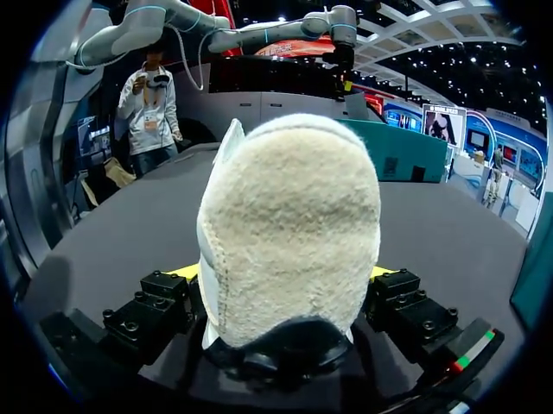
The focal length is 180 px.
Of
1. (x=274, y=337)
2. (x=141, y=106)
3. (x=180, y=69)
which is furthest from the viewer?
(x=180, y=69)

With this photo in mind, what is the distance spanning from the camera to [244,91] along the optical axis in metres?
2.18

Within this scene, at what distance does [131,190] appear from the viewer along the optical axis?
0.31m

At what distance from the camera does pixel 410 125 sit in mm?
4020

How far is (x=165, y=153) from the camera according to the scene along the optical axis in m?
1.13

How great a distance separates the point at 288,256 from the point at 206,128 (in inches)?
104.32

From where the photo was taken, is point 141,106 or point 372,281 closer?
point 372,281

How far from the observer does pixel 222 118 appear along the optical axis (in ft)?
7.41

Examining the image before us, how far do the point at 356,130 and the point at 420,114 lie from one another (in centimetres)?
578.3

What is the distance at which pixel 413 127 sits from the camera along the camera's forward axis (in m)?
4.04

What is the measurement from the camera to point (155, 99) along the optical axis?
3.156 ft

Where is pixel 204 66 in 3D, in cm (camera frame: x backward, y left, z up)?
(-199.1, 111.3, 192.7)

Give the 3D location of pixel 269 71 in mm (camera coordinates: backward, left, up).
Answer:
(-2153, 164, 1821)

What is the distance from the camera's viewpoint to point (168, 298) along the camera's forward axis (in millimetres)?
59

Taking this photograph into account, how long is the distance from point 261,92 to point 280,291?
262.1 cm

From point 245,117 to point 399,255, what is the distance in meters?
2.50

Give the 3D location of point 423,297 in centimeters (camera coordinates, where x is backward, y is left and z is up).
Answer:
(-5.3, -6.3, -4.4)

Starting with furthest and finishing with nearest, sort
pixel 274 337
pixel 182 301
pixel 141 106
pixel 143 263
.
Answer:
pixel 141 106 > pixel 143 263 > pixel 182 301 > pixel 274 337

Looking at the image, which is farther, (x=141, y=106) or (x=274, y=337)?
(x=141, y=106)

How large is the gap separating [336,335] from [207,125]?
266.8cm

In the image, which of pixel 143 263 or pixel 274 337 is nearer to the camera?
pixel 274 337

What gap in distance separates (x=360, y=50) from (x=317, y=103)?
281.8cm

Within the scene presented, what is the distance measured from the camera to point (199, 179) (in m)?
0.37
